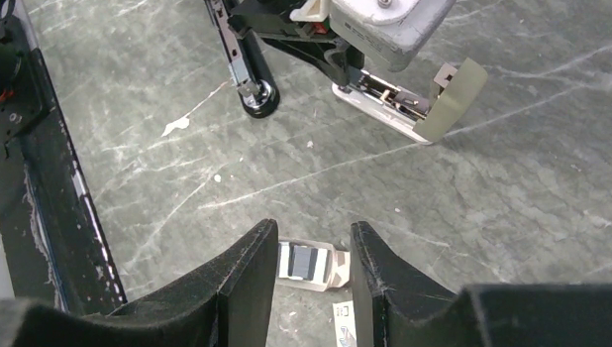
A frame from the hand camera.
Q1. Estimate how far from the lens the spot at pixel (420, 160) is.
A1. About 13.2 in.

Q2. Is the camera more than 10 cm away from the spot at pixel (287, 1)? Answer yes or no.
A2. Yes.

